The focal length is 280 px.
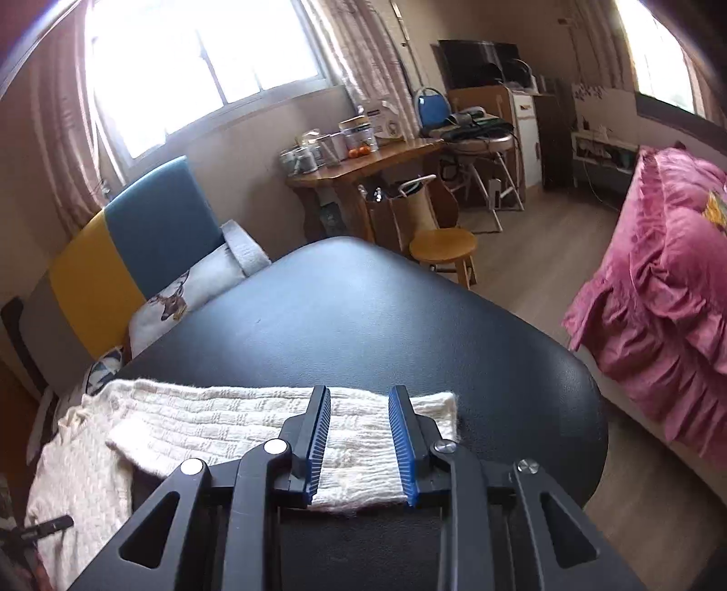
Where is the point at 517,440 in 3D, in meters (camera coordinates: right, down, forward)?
(0.115, 0.088, 0.163)

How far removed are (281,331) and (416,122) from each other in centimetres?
141.4

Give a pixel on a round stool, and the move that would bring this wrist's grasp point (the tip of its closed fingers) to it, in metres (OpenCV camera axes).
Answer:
(443,247), offset (0.316, -0.293, 0.849)

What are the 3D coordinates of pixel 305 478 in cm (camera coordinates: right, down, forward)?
(-1.4, 4.4, 6.6)

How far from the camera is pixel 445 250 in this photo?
963 millimetres

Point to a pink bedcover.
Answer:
[658, 272]

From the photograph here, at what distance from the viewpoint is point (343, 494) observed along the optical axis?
16.3 centimetres

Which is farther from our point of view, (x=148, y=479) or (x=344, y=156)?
(x=344, y=156)

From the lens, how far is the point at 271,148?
1.098 m

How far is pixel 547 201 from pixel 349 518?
210.6cm

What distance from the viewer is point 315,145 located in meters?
0.990

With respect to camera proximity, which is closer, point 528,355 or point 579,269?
point 528,355

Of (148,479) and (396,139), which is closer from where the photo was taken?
(148,479)

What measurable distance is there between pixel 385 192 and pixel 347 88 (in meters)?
0.661

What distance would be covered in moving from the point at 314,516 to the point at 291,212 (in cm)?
131.5

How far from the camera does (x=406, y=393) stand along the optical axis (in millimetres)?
112

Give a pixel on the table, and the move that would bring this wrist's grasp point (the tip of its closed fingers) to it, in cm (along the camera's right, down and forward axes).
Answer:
[363,318], offset (0.6, -3.5, 18.1)

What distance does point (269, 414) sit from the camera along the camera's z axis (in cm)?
23.5

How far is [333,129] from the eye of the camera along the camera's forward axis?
3.891ft

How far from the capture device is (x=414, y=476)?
69 millimetres
